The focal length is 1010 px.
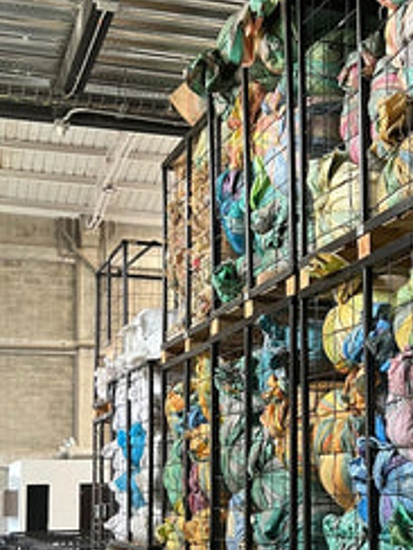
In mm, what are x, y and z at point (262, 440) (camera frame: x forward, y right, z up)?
(4654, 262, -771)

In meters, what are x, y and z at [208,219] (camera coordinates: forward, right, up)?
(5.87, 0.02, 0.31)

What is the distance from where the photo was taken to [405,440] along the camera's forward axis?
133 inches

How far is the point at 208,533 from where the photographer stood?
5.31 meters

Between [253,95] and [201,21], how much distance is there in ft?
7.97

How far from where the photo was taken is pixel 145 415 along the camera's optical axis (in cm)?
727

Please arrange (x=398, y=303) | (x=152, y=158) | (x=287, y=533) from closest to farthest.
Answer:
1. (x=398, y=303)
2. (x=287, y=533)
3. (x=152, y=158)

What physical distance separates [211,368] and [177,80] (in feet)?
11.4

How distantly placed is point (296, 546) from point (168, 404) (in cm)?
257

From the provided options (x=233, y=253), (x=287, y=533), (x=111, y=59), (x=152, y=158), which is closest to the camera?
(x=287, y=533)

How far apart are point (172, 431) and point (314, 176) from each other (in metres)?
2.79

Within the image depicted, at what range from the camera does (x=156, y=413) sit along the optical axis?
7.05 m

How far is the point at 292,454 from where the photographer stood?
13.8 ft

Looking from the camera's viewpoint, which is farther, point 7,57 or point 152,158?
point 152,158

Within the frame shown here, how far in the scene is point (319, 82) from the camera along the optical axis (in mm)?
4587

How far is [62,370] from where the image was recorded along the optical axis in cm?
2608

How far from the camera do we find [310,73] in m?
4.61

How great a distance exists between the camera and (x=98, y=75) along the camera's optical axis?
8.24m

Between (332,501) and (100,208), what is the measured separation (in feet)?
64.4

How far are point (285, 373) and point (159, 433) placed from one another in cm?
270

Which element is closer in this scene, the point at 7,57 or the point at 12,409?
the point at 7,57

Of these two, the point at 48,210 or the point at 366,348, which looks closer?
the point at 366,348

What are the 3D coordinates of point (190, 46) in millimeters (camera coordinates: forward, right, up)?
(7737, -106, 1669)
